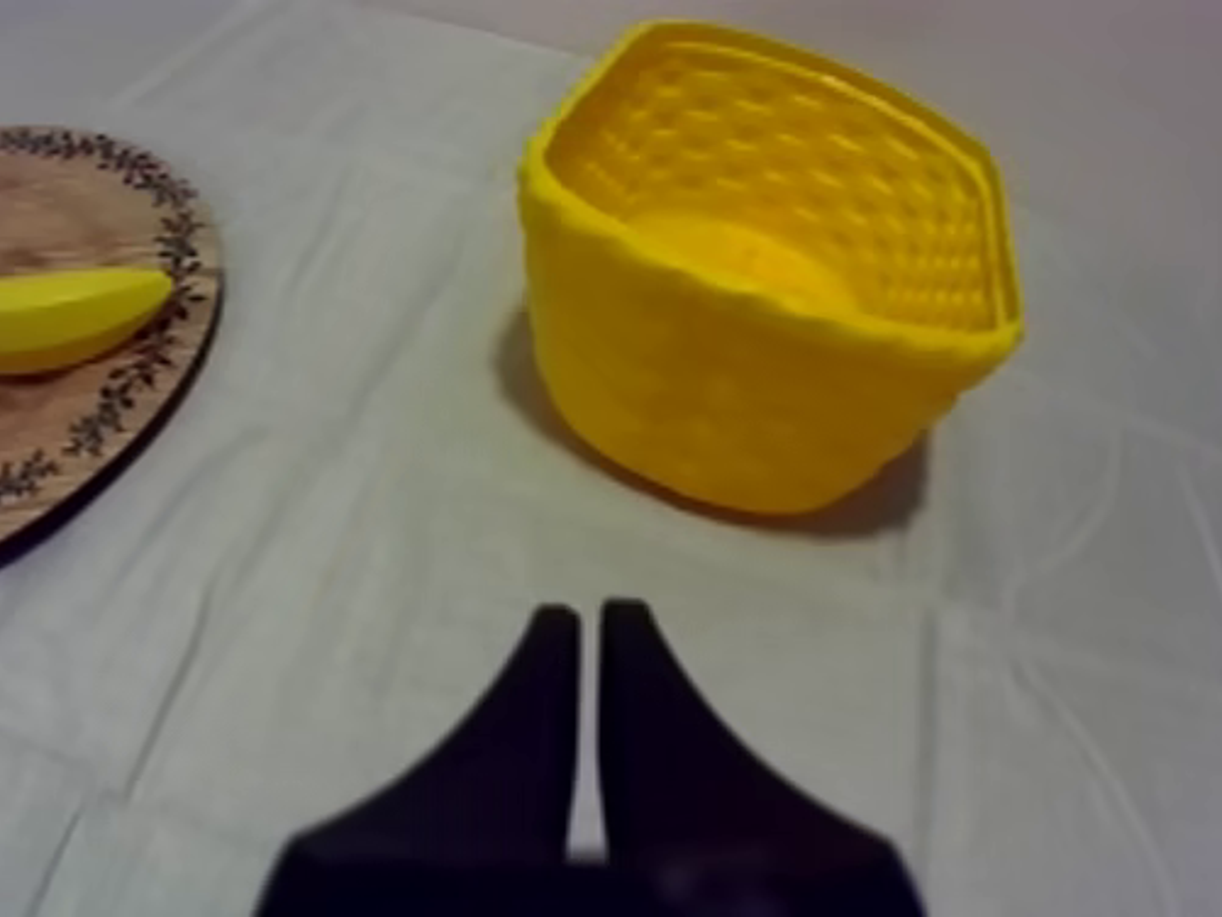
> width of the basket?
164 mm.
> What's the distance from my viewpoint to the banana?
295 mm.
> Let me know the depth of the basket.
273 mm.
> Give me the direct distance from the banana at pixel (23, 313) to the board at pixel (50, 452).
55 mm.
> Please tell me the depth of the board as seen from the camera.
290 mm.
